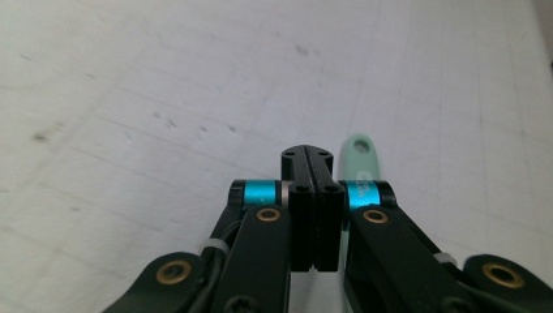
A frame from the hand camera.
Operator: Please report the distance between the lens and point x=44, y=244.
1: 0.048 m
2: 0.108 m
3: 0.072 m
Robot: 2
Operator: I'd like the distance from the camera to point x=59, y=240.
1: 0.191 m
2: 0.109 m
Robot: 2
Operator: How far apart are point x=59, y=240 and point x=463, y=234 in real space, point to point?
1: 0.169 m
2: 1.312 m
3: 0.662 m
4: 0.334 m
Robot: 1
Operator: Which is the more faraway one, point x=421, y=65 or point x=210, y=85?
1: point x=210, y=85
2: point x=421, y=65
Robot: 2
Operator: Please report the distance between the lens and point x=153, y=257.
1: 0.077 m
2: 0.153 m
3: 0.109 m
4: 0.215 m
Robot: 3
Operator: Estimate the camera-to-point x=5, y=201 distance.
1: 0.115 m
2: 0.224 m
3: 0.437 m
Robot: 1
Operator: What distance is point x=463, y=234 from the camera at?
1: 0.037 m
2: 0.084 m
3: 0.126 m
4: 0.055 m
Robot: 3
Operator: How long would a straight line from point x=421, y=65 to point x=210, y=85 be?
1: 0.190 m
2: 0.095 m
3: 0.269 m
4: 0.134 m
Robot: 4
